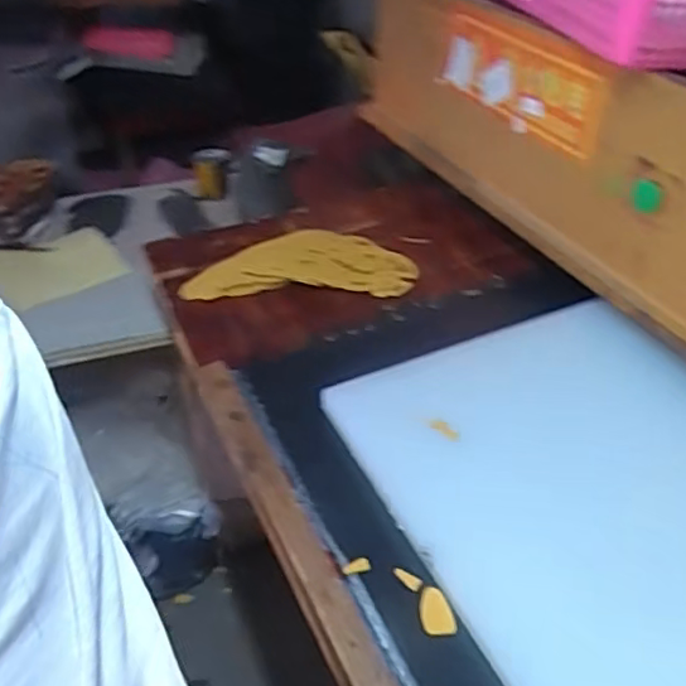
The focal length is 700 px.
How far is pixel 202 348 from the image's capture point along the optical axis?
38.85 inches

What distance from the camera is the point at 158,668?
0.783 ft

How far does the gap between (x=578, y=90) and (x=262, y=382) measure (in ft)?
1.843

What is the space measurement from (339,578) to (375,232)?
686mm

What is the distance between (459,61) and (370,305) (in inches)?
17.11

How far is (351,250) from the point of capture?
113.3cm

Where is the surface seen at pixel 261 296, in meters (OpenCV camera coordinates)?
(-0.124, -0.070, 1.067)

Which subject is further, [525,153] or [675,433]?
[525,153]

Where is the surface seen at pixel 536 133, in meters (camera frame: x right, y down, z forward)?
(0.286, -0.310, 1.048)

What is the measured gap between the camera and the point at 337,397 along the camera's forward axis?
881 mm

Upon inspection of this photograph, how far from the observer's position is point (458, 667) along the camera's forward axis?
2.057 feet

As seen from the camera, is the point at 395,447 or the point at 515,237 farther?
the point at 515,237

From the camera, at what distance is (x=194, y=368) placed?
3.100 ft

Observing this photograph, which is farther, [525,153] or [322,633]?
[525,153]

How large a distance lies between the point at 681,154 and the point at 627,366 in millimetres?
255

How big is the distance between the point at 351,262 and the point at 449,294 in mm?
160

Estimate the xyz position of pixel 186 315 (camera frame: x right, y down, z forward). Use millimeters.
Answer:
(-234, -40, 1041)

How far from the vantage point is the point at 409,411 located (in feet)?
2.947

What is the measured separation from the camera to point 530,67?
0.992 metres

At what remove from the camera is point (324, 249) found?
112.4cm

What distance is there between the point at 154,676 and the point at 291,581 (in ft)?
1.583

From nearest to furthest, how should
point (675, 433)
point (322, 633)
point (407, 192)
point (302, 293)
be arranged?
point (322, 633) < point (675, 433) < point (302, 293) < point (407, 192)

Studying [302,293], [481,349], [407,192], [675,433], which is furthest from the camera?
[407,192]
